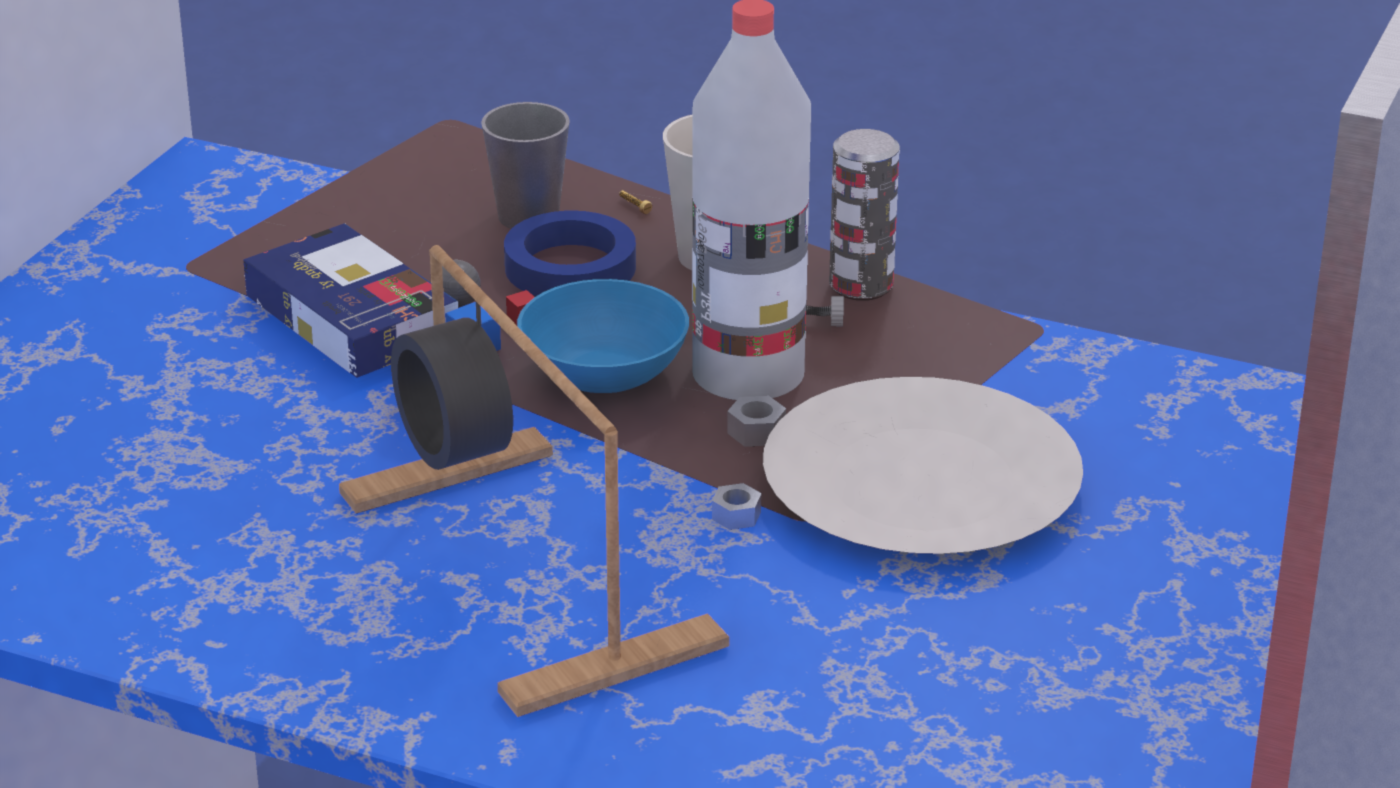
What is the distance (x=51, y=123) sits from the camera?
7.917ft

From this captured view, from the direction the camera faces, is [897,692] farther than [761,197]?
No

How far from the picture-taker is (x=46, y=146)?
2414 millimetres

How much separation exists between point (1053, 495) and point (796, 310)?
0.838 ft

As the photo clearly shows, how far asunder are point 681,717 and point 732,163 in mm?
444

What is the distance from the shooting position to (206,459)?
2.169 metres

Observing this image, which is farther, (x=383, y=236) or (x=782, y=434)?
(x=383, y=236)

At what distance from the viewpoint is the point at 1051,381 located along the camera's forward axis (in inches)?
89.19

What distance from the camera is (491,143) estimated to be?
7.958 feet

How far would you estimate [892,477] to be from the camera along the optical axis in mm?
2142

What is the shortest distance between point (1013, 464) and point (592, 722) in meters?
0.426

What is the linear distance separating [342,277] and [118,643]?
454 mm

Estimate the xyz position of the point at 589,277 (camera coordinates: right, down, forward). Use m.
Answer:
(-0.090, -0.095, 2.360)

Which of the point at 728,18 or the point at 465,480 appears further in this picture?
the point at 728,18

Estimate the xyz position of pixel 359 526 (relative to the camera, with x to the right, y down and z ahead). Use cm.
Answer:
(-24.6, 9.6, 209.5)

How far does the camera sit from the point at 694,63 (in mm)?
4507

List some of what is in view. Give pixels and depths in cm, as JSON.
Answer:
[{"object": "plate", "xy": [923, 465], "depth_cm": 215.6}, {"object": "can", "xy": [863, 214], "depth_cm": 232.2}]

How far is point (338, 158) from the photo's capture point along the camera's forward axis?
4235 mm
